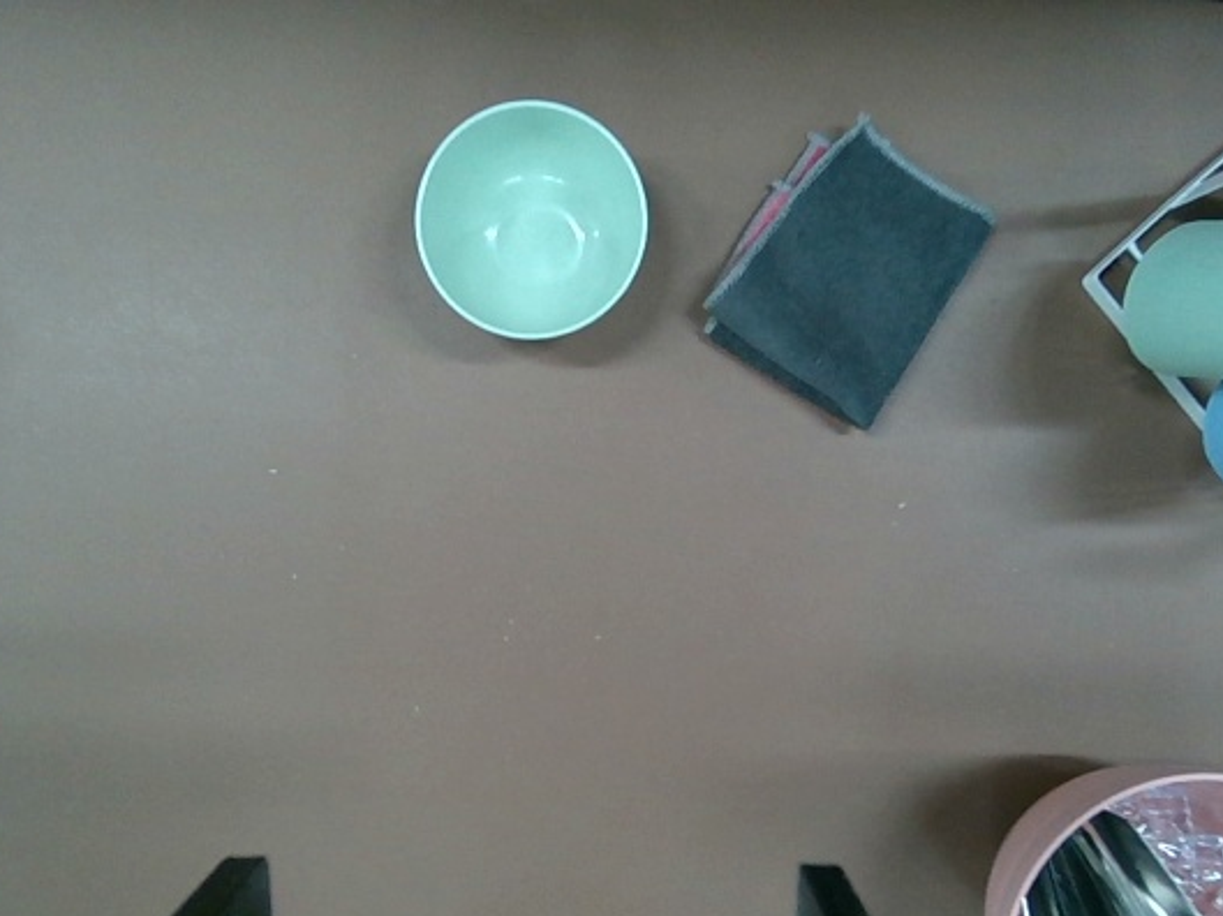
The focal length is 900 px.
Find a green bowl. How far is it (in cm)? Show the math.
Location: (530, 209)
Edges: (531, 100), (531, 338)
Span in pixels = 338 - 100 = 238 px
Real span: about 12.1 cm
Depth = focal length * real span / span in pixels = 900 * 12.1 / 238 = 45.8 cm
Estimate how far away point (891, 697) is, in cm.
54.5
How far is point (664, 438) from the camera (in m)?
0.528
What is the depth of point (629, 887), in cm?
55.8
